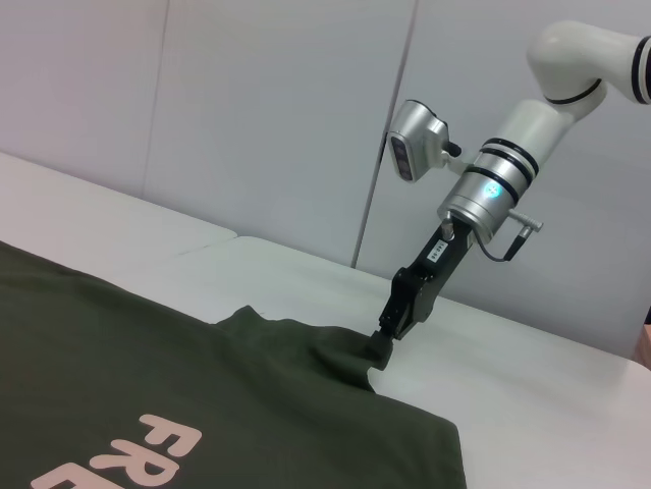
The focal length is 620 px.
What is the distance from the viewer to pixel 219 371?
0.505 meters

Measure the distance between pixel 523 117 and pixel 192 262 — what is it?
40.6cm

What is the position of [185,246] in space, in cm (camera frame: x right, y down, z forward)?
(-17.9, 0.2, 79.7)

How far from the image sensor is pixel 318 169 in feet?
2.785

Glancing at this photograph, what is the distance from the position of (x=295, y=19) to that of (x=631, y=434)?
0.612 meters

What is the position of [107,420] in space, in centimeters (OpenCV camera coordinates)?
(-14.5, 11.7, 41.3)

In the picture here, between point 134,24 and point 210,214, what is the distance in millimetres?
291

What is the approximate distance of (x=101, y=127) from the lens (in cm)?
96.1

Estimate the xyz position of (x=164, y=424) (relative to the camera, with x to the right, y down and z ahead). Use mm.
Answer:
(-109, 122, 422)

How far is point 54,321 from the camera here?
52.5cm

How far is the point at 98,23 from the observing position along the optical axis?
92.1cm

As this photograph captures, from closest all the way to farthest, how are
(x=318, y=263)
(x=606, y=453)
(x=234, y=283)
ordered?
(x=606, y=453) → (x=234, y=283) → (x=318, y=263)

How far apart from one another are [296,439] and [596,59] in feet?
1.239

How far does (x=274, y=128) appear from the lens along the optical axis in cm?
85.9

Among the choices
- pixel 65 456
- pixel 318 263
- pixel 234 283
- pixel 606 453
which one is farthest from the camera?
pixel 318 263

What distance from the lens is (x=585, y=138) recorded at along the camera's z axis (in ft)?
2.413

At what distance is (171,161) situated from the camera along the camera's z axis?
931 mm

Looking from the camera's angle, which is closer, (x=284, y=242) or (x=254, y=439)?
(x=254, y=439)

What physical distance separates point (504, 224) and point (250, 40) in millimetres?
416

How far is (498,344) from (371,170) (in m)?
0.276

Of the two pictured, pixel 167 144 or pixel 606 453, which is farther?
pixel 167 144

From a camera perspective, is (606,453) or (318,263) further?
(318,263)

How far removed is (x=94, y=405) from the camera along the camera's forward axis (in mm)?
425
